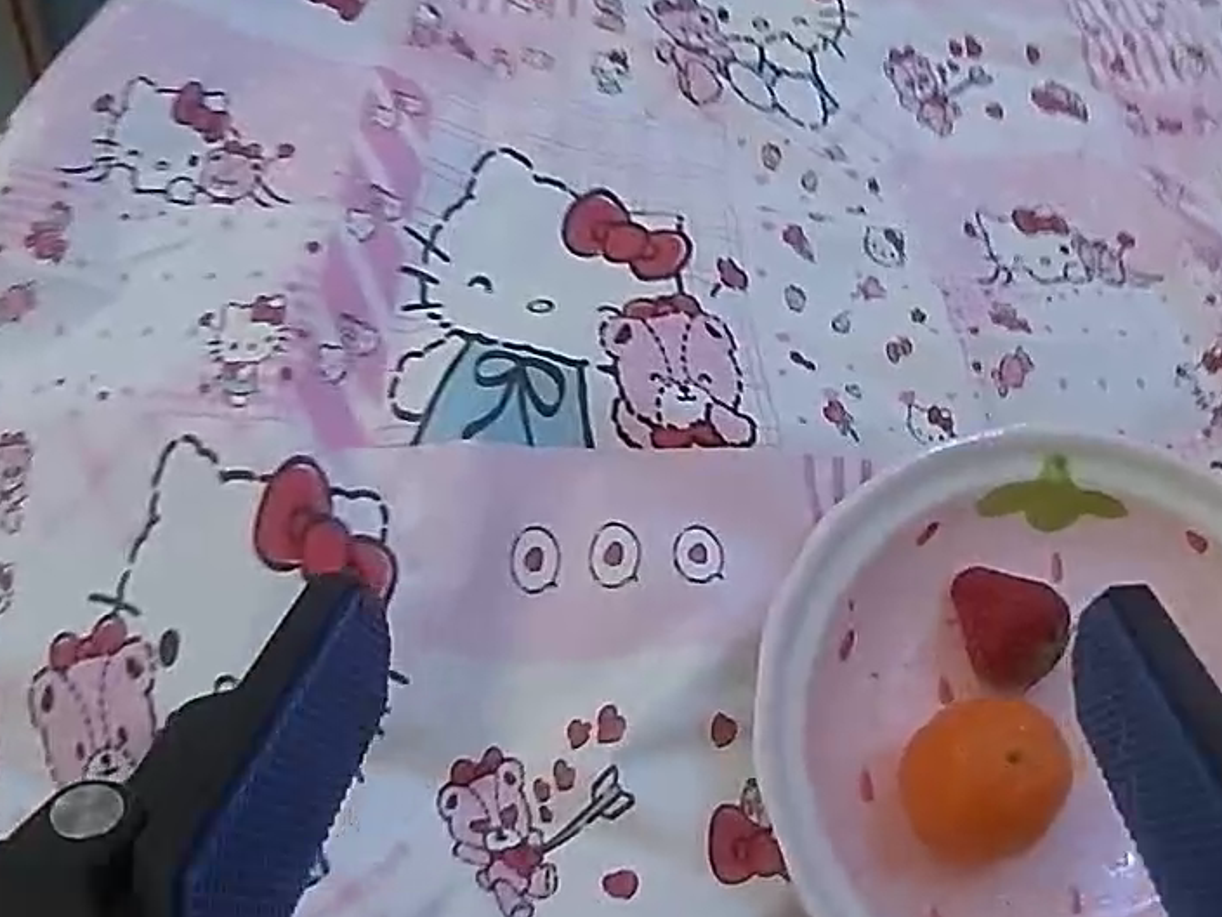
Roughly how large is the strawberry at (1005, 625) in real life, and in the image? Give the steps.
Actual span ≈ 3.1 cm
Opposite edges: (963, 640), (1067, 604)
Span in pixels = √((1067 - 963)² + (640 - 604)²) = 110 px
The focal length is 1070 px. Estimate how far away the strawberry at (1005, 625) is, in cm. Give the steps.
Depth = focal length · actual span / span in pixels = 1070 · 3.1 / 110 = 30.2 cm
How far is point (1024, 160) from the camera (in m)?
0.44
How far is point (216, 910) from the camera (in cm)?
6.5
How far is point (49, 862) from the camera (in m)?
0.06
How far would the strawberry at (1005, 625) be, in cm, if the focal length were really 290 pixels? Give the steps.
Depth = focal length · actual span / span in pixels = 290 · 3.1 / 110 = 8.2 cm
